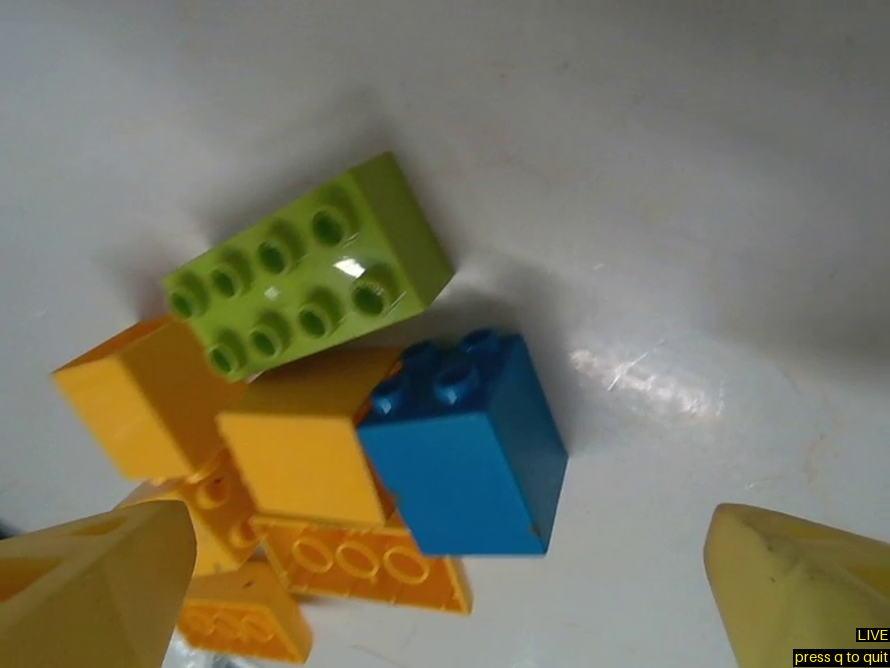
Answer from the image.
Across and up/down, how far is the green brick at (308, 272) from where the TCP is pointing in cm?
Left by 3.0cm; up by 3.2cm.
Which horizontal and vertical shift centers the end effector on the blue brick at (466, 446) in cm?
Right by 0.3cm; up by 0.4cm.
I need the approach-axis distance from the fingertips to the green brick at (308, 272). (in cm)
~4.0cm.
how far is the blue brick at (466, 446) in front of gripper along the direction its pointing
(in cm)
~1.8cm.
